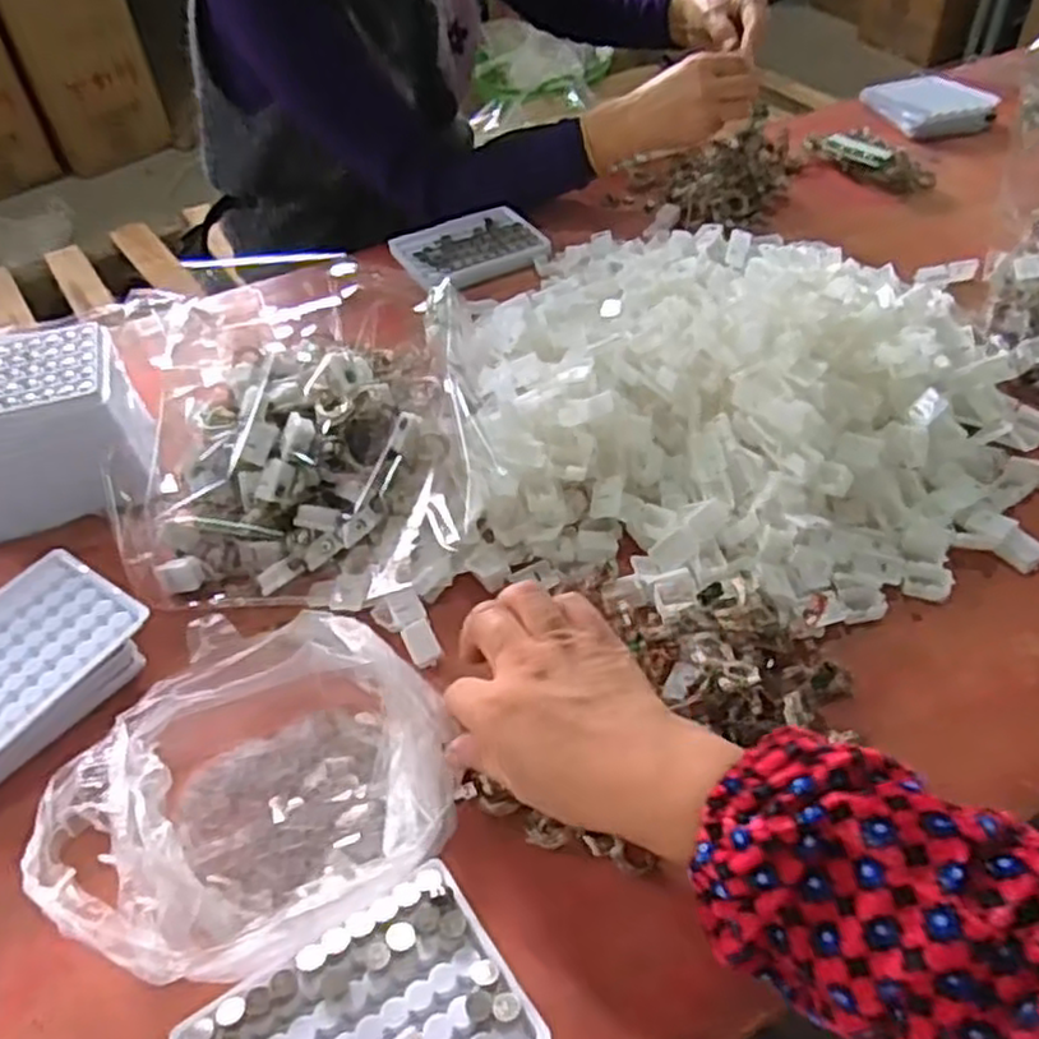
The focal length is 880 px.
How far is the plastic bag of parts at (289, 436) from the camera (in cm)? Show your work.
Opposite edges: (107, 481), (473, 481)
True size ≈ 23.9 cm
Apparent size = 473 - 107 = 366 px
Depth = focal length * true size / apparent size = 880 * 23.9 / 366 = 57.5 cm
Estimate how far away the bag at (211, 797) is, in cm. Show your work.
Opposite edges: (106, 959), (405, 660)
True size ≈ 20.9 cm
Apparent size = sqrt((405 - 106)^2 + (959 - 660)^2) = 423 px
Depth = focal length * true size / apparent size = 880 * 20.9 / 423 = 43.5 cm
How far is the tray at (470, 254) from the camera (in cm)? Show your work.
Opposite edges: (406, 272), (537, 229)
True size ≈ 13.0 cm
Apparent size = sqrt((537 - 406)^2 + (272 - 229)^2) = 138 px
Depth = focal length * true size / apparent size = 880 * 13.0 / 138 = 82.9 cm
